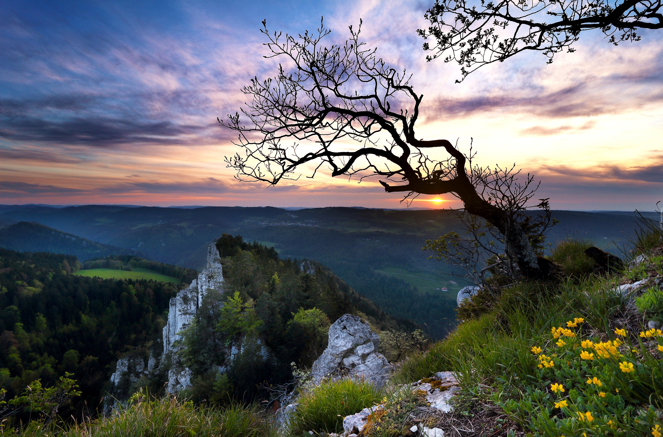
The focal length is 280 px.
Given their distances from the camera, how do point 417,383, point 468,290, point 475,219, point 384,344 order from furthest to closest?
point 384,344 → point 468,290 → point 475,219 → point 417,383

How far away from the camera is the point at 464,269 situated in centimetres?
803

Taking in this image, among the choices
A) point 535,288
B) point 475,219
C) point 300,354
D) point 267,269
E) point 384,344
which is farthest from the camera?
point 267,269

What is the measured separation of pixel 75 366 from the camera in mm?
75938

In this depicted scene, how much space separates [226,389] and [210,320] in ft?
44.1

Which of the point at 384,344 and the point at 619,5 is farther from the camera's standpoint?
the point at 384,344

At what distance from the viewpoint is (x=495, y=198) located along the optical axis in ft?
21.5

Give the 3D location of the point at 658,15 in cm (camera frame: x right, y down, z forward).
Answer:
(594, -368, 507)

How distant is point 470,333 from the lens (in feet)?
14.2

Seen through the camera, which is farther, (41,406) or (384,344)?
(384,344)

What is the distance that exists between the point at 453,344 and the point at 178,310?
193 ft

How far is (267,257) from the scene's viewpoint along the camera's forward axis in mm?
61375

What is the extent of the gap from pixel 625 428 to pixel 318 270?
59453mm

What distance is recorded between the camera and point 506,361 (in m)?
2.89

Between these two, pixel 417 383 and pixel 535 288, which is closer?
pixel 417 383

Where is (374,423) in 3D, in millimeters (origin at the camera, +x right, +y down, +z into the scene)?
(420, 2006, 2729)

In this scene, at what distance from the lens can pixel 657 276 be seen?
3.53 meters

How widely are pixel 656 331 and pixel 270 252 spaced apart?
222ft

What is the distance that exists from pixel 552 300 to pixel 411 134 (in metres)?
4.38

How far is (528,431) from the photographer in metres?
2.08

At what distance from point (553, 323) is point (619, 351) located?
134cm

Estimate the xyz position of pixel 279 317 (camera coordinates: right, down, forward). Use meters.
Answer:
(-6.86, 13.06, 37.00)

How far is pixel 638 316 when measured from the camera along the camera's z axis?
3.02 m
